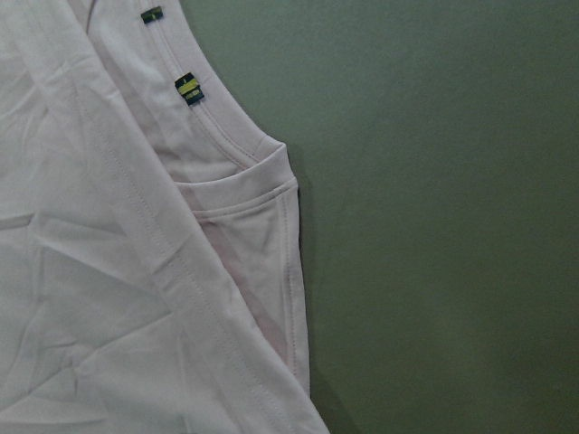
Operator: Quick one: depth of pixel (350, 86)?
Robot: 22.3 centimeters.
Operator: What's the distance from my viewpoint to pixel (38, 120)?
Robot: 24.9 centimeters.
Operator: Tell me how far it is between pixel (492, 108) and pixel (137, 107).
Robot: 19.3 centimeters.
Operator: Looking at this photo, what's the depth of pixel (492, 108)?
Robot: 21.2 centimeters.
